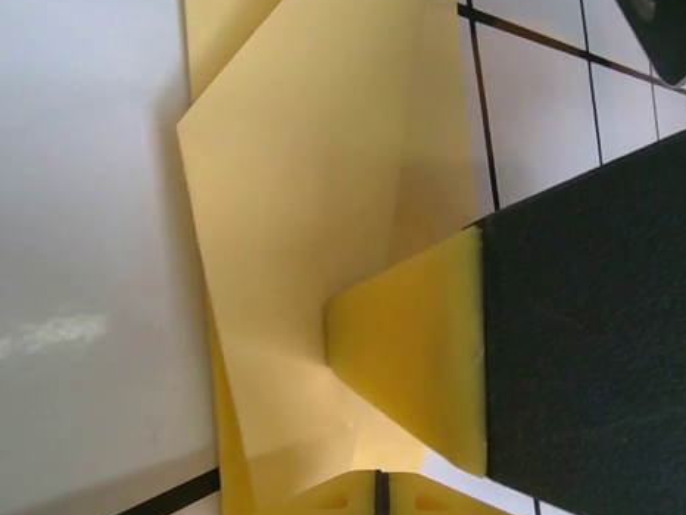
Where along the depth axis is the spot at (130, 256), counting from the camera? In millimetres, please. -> 94 mm.
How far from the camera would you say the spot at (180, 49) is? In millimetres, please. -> 105 mm.
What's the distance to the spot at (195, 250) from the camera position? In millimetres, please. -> 103 mm.
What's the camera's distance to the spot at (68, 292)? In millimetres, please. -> 87 mm.
